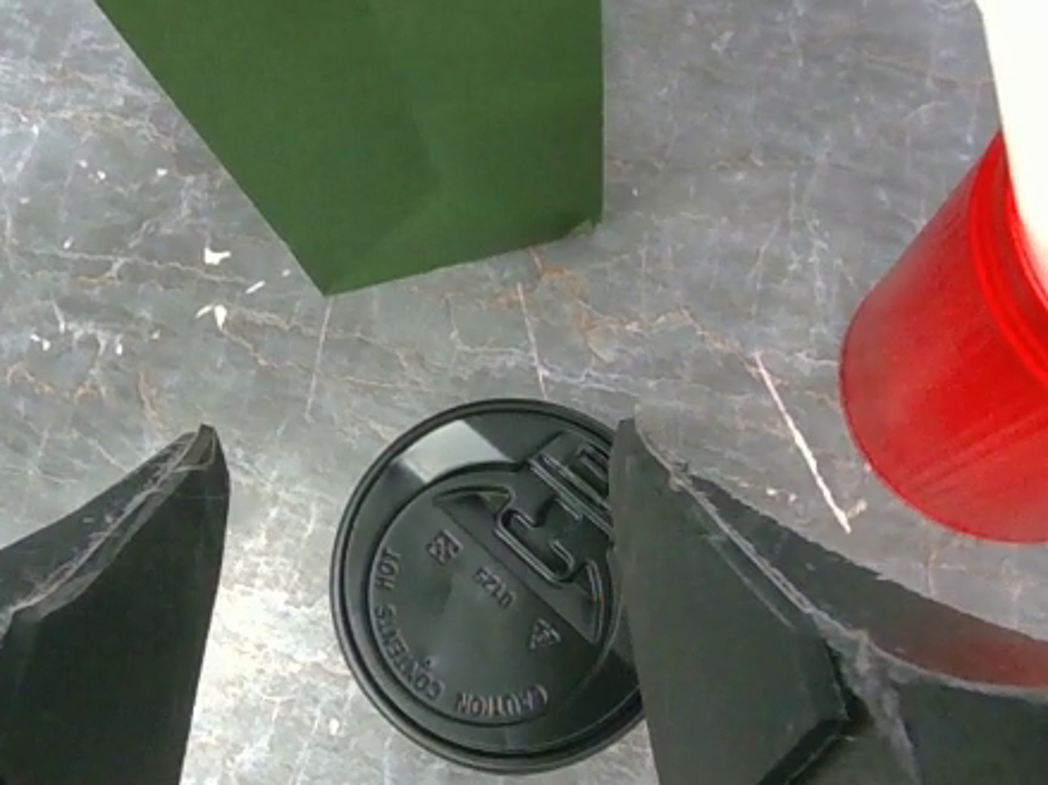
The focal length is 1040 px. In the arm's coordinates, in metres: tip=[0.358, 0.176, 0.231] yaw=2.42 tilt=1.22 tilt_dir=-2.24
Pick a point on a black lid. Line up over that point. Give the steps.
Black lid: pixel (478, 607)
Going straight down, the gripper lands at: (477, 548)
Error right in the picture ≈ 0.000 m
Error up in the picture ≈ -0.013 m
Picture right, in the arm's axes = (cos(yaw), sin(yaw)) = (cos(2.42), sin(2.42)) = (-0.751, 0.661)
Picture up, in the arm's axes = (-sin(yaw), cos(yaw)) = (-0.661, -0.751)
Move = error right × picture right + error up × picture up = 0.000 × (-0.751, 0.661) + (-0.013) × (-0.661, -0.751) = (0.009, 0.010) m
New position = tip + move = (0.358, 0.176) + (0.009, 0.010) = (0.367, 0.186) m
Distance to move = √(0.009² + 0.010²) = 0.013 m
Lined up already (within 0.02 m)? 0.013 < 0.02, so yes
